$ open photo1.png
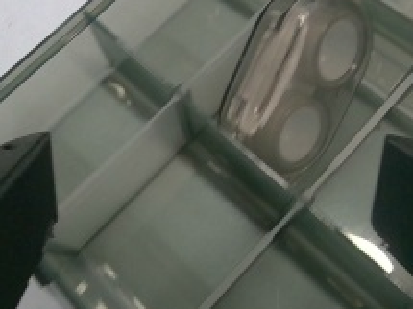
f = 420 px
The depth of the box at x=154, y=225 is 6.2 inches.
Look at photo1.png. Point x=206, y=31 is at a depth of 7.2 inches.
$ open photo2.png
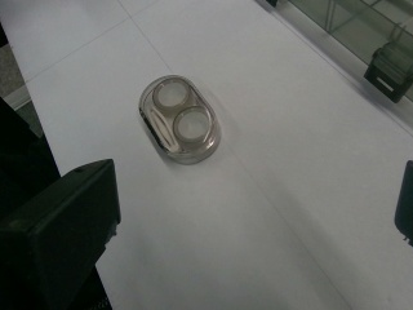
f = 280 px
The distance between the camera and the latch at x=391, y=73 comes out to 6.0 inches.
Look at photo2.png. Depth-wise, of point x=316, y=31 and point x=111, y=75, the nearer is point x=316, y=31.
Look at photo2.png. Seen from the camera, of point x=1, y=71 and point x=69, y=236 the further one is point x=1, y=71.
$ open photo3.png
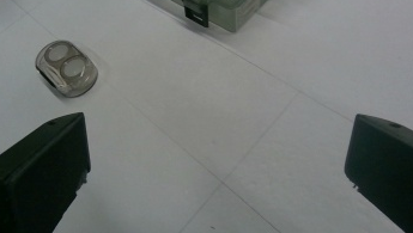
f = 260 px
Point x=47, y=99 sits 9.2 inches from the camera.
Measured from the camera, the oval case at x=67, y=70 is 8.8 inches away.
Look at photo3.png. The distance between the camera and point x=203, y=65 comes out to 9.0 inches.
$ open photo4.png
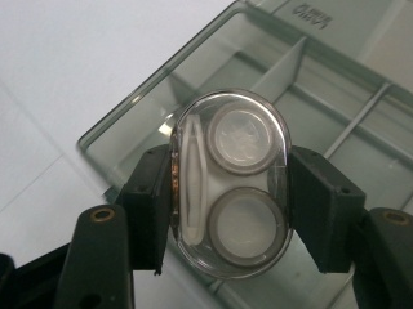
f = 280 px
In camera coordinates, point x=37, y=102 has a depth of 8.2 inches.
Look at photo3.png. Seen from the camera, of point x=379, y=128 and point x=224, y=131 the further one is point x=224, y=131.
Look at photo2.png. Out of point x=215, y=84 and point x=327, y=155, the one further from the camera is point x=215, y=84.
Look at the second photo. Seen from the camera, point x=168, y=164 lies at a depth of 7.5 inches.
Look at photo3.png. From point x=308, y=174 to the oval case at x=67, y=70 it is 8.4 inches.
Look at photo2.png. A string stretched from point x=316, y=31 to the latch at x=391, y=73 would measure 2.8 inches.
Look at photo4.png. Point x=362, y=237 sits 2.6 inches from the camera.
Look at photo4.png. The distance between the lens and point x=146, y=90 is 6.2 inches.
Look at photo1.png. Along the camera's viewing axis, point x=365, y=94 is 6.6 inches out.
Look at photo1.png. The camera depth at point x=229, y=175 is 6.3 inches.
